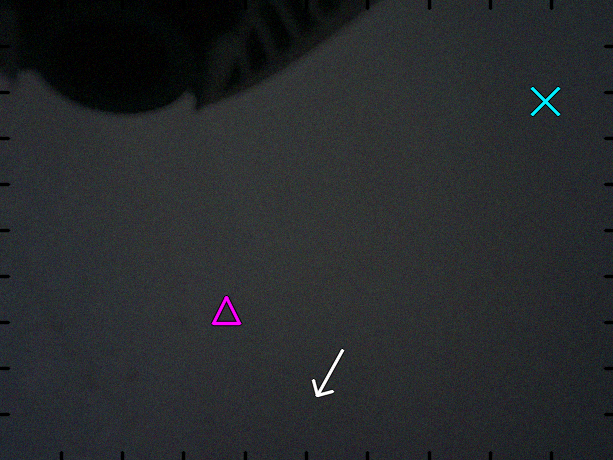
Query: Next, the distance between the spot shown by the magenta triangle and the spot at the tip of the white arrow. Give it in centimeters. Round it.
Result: Approximately 8 cm.
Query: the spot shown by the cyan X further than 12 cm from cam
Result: Yes.
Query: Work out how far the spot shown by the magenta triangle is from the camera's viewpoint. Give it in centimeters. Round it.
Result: Approximately 26 cm.
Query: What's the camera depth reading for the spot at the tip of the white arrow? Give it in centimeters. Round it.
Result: Approximately 27 cm.
